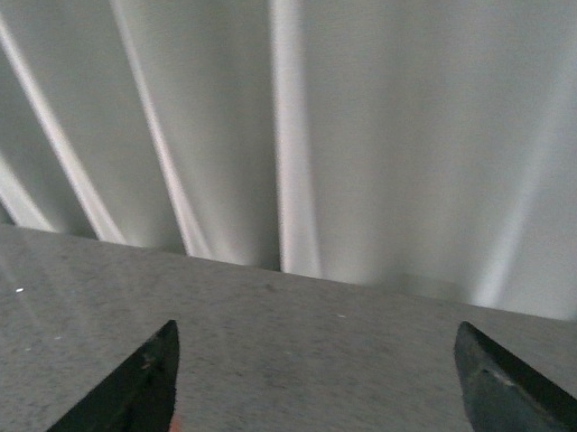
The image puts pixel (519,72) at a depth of 326mm.
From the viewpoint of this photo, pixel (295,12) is 299mm away.
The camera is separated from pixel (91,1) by 384mm.
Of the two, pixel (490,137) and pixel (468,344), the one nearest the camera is pixel (468,344).
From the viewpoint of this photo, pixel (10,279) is 531mm away.
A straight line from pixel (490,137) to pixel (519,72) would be 57mm long.
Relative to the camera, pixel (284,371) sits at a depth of 400mm.
